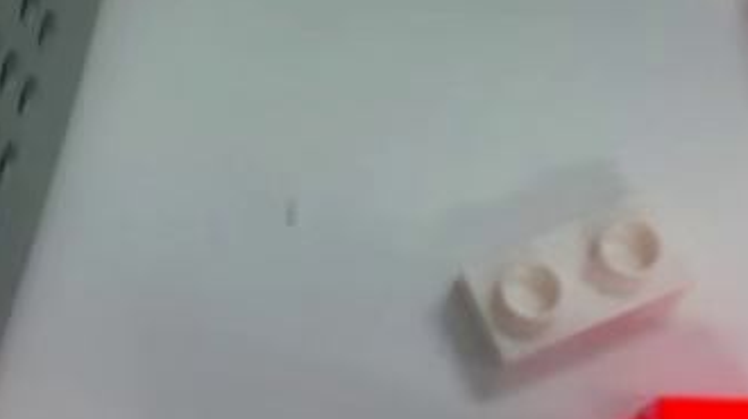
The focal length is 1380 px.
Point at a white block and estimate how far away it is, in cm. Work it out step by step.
Pixel: (565, 279)
Edges: (478, 322), (668, 239)
Span in the image = √((668 − 478)² + (322 − 239)²) = 207 px
True span ≈ 3.0 cm
Distance = focal length × true span ÷ span in the image = 1380 × 3.0 ÷ 207 = 20.0 cm
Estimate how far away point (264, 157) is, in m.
0.23
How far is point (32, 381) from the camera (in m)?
0.22
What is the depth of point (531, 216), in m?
0.22
